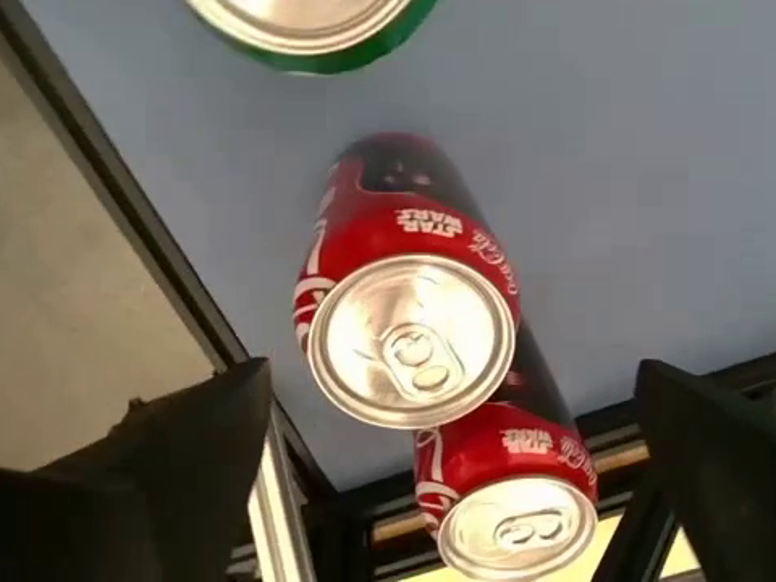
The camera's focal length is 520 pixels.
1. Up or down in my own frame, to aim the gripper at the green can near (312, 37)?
It's up.
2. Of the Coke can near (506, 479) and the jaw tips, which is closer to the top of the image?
The jaw tips are closer to the top edge than the Coke can near (506, 479).
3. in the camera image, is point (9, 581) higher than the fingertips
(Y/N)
N.
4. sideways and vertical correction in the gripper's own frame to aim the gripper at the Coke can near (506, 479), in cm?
Go 1.9 centimetres right and 5.4 centimetres down.
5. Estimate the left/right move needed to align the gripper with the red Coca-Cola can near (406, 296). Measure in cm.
I'd say 1.2 centimetres left.
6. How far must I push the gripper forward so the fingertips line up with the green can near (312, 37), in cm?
The green can near (312, 37): 1.6 centimetres.
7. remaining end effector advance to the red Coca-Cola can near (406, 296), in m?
0.025 metres ahead.
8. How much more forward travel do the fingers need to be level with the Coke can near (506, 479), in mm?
Looks like 34 millimetres.
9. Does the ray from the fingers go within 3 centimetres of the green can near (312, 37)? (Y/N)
N
